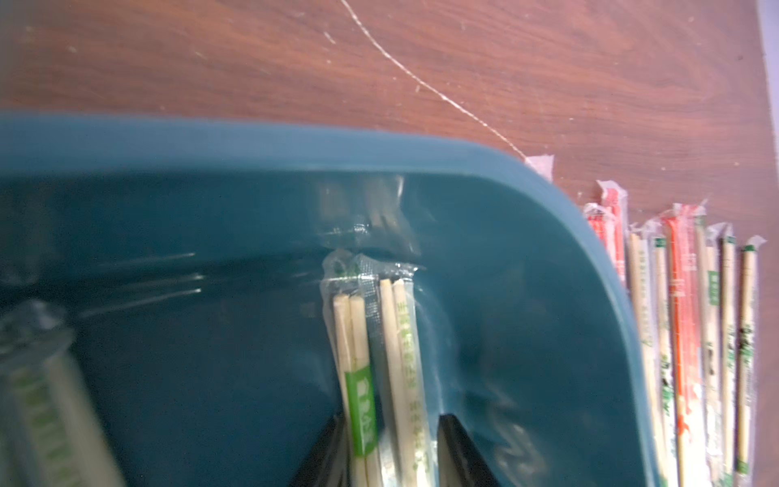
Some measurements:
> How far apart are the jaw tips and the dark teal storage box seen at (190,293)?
roughly 7.4cm
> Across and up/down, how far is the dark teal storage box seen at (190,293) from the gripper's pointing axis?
left by 5.9cm, up by 4.4cm
